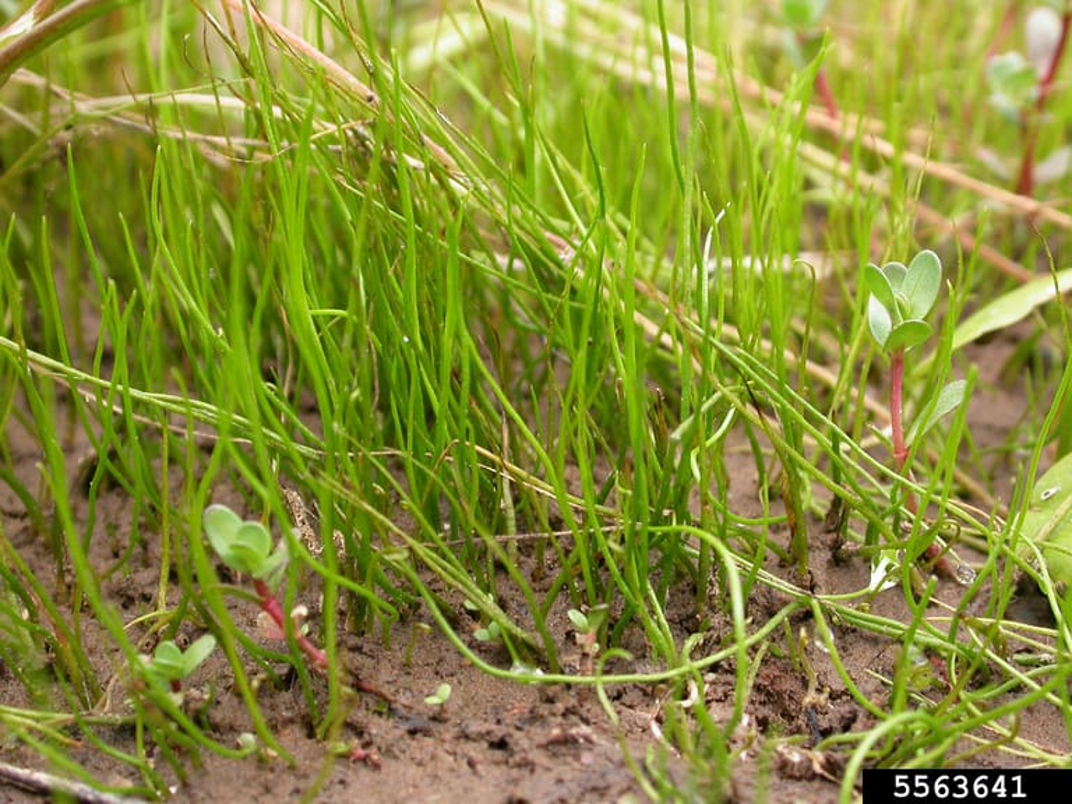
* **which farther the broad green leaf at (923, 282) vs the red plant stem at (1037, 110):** The red plant stem.
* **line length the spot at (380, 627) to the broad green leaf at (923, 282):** 0.090 m.
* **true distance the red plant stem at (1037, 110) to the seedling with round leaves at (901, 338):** 0.121 m.
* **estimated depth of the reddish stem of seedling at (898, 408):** 0.259 m.
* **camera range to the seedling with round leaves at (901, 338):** 0.254 m.
